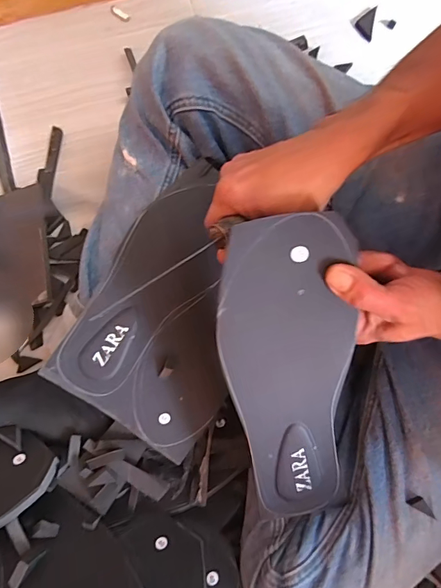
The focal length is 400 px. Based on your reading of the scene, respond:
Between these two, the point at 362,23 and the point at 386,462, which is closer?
the point at 386,462

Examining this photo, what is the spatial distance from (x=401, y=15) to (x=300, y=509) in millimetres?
684

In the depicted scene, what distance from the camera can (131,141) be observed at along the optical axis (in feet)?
1.394

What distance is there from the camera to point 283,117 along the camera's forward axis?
0.383 meters

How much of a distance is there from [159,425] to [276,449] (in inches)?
5.64

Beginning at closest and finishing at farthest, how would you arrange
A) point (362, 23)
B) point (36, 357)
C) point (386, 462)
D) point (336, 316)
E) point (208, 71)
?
1. point (336, 316)
2. point (386, 462)
3. point (208, 71)
4. point (36, 357)
5. point (362, 23)

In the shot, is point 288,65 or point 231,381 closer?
point 231,381

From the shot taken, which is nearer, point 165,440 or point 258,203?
point 258,203

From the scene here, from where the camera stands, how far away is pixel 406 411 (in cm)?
35.2

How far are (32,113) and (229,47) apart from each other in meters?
0.337

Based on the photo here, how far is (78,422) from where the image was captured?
41.8 cm

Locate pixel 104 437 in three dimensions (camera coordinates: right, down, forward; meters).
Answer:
(-0.120, 0.156, 0.417)

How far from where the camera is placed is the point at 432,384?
35.9cm

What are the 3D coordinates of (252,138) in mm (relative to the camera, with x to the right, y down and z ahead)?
(35, -149, 406)

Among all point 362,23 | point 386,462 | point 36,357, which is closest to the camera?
point 386,462

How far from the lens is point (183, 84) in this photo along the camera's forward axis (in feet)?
1.243

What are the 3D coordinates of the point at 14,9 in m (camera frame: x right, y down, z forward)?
(-0.286, -0.393, 0.607)

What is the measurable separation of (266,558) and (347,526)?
0.076 meters

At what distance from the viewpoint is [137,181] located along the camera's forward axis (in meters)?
0.419

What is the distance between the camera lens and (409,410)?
352 mm

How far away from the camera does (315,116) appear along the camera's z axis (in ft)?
1.275

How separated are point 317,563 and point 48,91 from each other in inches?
25.79

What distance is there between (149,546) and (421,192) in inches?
16.83
